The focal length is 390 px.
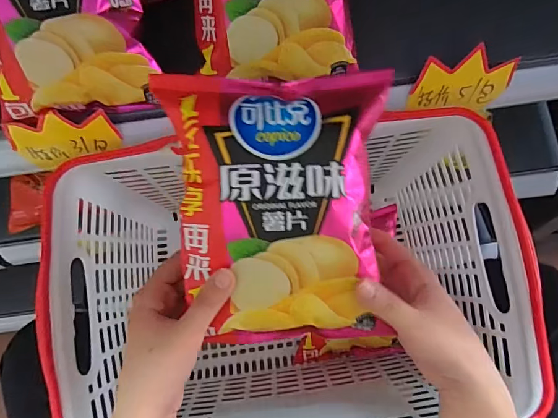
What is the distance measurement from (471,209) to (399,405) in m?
0.22

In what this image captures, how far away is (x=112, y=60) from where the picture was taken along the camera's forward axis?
0.32 meters

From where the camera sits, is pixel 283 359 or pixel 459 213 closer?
pixel 459 213

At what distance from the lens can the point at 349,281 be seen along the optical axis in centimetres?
25.7

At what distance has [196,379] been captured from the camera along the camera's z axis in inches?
21.66

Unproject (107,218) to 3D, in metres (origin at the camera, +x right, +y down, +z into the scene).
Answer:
(-0.199, 0.011, 0.457)

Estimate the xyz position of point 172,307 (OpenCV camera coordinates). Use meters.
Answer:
(-0.077, 0.072, 0.285)

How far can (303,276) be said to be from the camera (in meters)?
0.25

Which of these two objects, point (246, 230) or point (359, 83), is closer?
point (246, 230)

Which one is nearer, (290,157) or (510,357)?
(290,157)

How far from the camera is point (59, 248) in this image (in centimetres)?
36.7

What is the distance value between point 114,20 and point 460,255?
420 millimetres

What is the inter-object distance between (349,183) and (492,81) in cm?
24.0

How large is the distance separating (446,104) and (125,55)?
12.08 inches

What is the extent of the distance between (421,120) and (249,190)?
245 mm

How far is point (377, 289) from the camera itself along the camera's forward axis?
255mm

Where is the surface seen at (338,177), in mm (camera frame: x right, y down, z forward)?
(38, -20, 249)

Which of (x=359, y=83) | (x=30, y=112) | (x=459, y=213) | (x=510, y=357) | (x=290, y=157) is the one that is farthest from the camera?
(x=459, y=213)

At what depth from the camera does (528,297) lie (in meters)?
0.36

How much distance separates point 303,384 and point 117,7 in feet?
1.47

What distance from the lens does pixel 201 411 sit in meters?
0.45

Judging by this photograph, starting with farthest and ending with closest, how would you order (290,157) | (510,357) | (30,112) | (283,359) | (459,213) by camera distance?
(283,359) > (459,213) > (510,357) > (30,112) > (290,157)

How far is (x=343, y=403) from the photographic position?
0.43 metres
